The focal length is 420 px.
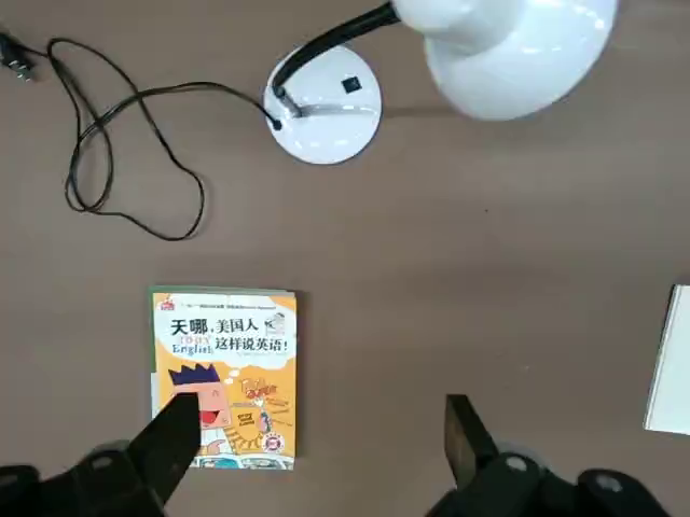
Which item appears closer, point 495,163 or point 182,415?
point 182,415

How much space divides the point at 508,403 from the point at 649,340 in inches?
8.40

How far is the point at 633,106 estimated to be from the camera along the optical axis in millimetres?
523

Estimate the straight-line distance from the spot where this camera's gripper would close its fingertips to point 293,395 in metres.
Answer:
0.403

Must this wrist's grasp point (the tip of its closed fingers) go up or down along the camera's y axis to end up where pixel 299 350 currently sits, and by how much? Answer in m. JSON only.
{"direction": "down", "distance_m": 0.063}

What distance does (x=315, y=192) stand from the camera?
1.719 ft

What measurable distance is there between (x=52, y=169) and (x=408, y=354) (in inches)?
19.92

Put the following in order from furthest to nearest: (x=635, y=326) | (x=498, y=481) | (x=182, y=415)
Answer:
(x=635, y=326) → (x=182, y=415) → (x=498, y=481)

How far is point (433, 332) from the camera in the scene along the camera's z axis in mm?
557

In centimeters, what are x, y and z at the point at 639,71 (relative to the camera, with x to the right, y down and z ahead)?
(36.5, -24.1, 51.7)

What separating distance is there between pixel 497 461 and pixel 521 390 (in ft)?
1.756

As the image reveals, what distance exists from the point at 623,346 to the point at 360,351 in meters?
0.365

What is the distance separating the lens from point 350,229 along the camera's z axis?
0.533m

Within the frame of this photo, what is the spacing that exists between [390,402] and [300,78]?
0.431 metres

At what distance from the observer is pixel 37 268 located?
525 millimetres

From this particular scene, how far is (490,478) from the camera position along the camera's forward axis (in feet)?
0.298

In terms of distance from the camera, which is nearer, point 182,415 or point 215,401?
point 182,415

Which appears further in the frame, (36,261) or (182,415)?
(36,261)

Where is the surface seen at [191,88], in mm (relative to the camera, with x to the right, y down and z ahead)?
(-187, -212, 501)

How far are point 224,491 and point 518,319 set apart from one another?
46.9cm

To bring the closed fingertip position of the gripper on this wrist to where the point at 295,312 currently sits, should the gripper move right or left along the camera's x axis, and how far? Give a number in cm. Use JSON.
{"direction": "left", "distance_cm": 5.5}

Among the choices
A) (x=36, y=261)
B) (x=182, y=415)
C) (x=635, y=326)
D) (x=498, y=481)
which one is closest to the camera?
(x=498, y=481)

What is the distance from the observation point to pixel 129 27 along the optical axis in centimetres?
48.8

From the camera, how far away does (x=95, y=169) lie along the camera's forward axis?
20.12 inches

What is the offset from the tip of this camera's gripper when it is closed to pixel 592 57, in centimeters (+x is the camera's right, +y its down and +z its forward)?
(15.4, -17.4, 9.1)

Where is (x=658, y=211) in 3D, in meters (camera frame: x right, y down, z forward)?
(0.411, -0.070, 0.547)

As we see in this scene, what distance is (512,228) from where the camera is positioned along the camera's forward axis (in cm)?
54.1
